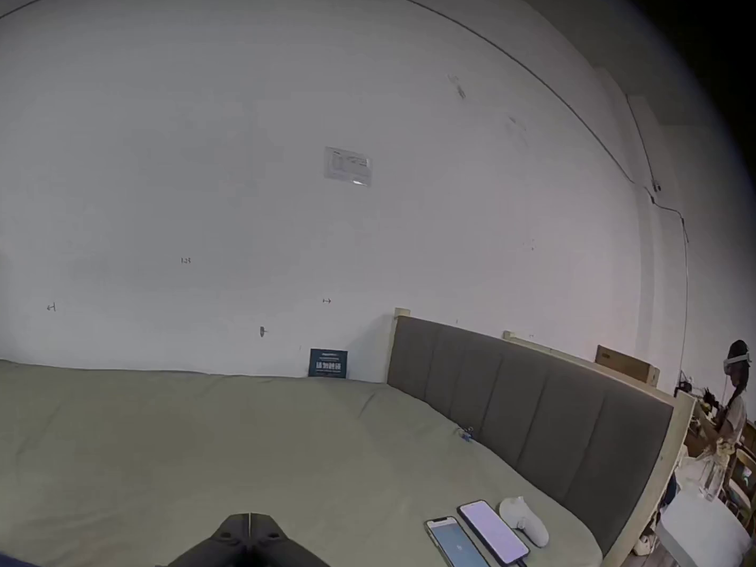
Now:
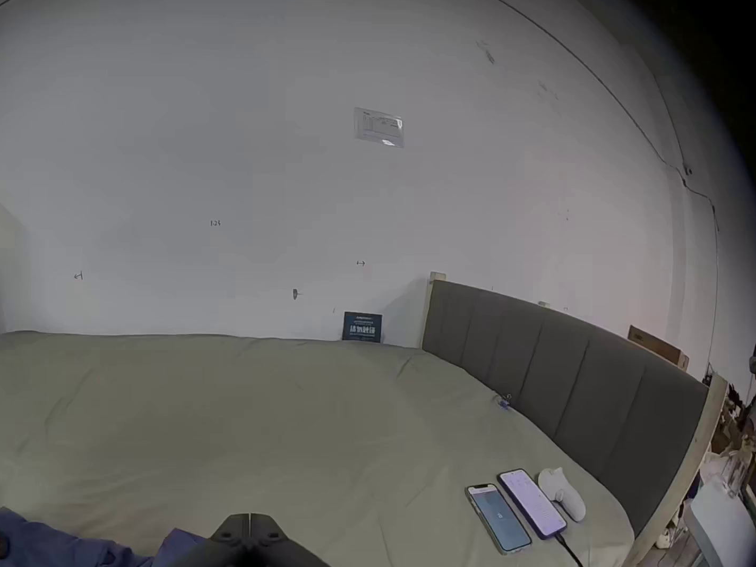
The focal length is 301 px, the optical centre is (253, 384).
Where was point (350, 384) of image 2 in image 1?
[314, 421]
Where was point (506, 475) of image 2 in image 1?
[466, 507]
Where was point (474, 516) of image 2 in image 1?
[433, 548]
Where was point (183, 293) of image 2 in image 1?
[153, 329]
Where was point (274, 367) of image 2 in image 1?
[240, 405]
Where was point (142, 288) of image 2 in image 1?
[113, 321]
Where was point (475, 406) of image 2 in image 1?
[436, 440]
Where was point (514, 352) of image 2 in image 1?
[475, 385]
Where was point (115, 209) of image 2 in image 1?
[90, 241]
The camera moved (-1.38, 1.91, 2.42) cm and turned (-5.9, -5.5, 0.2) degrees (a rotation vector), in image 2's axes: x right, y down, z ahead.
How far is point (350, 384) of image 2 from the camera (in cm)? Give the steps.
Same point in image 1: (314, 421)
Lens distortion: small
Corrected for the turn = (314, 421) rotated by (5.9, 5.5, -0.2) degrees = (344, 390)
Disparity in x = 344 - 350 = -6 px, too small to triangulate
Depth by eye ~ 76.9 cm
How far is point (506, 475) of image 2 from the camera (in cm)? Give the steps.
Same point in image 1: (466, 507)
Lens distortion: too large to triangulate
Depth by eye ~ 41.4 cm
